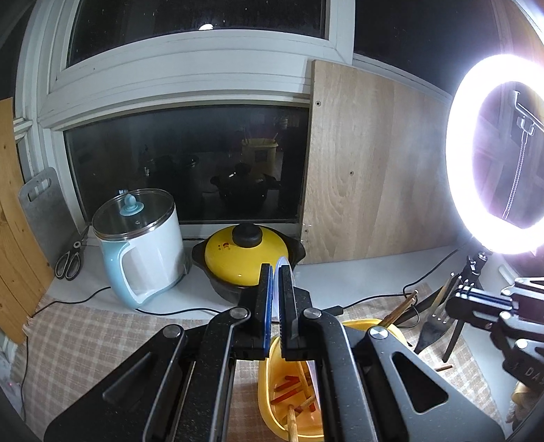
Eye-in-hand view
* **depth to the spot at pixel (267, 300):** 87 mm.
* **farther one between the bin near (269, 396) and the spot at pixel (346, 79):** The spot at pixel (346, 79).
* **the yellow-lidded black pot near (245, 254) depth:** 329 mm.
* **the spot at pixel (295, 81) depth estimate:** 318 mm.
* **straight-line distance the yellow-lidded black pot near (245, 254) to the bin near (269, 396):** 225 mm.
